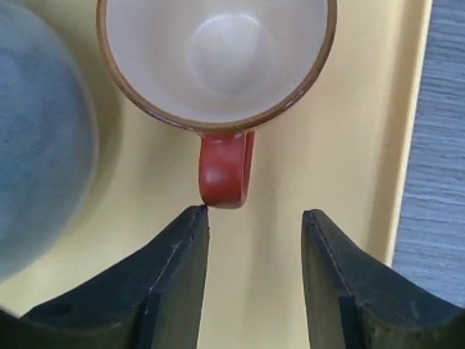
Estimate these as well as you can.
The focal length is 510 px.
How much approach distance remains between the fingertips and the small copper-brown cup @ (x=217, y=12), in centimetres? 4.2 centimetres
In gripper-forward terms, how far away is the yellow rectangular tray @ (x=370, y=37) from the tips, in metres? 0.070 metres
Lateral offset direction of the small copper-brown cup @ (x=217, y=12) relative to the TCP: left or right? left
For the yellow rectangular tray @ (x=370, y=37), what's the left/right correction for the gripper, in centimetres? 4.2 centimetres right
